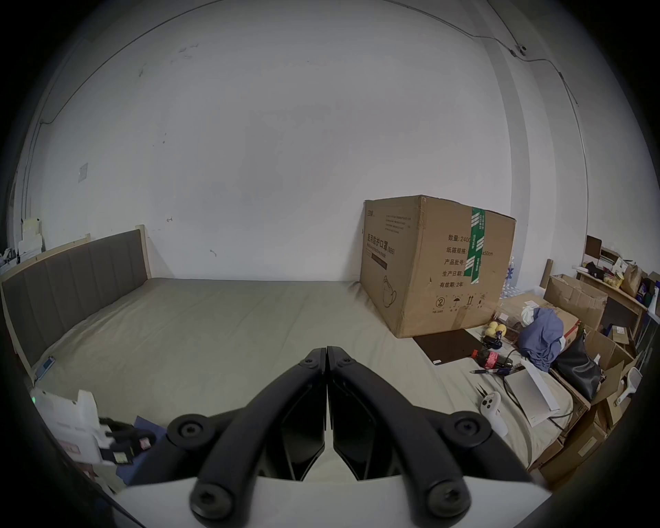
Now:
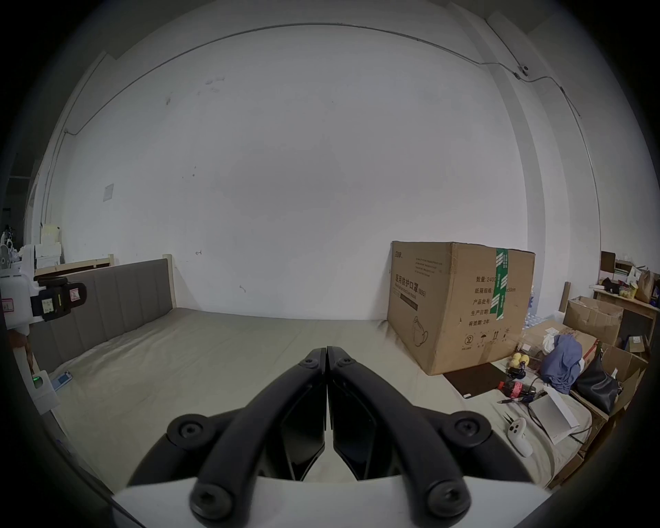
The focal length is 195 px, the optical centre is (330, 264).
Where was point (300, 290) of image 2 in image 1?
[270, 251]
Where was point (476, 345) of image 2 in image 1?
[449, 309]
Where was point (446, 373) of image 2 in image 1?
[415, 337]
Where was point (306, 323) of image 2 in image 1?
[277, 284]
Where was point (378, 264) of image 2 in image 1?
[350, 223]
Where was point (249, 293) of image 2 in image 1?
[220, 256]
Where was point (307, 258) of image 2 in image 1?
[276, 218]
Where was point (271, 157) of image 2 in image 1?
[241, 117]
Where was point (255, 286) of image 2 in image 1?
[226, 249]
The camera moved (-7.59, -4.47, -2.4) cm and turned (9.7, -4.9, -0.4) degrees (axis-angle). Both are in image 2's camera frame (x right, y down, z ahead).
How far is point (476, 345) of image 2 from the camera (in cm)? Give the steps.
Same point in image 1: (449, 309)
Lens distortion: too large to triangulate
Estimated depth ≈ 59.2 cm
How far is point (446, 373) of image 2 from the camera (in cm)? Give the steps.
Same point in image 1: (415, 337)
Lens distortion: too large to triangulate
Estimated depth ≈ 59.6 cm
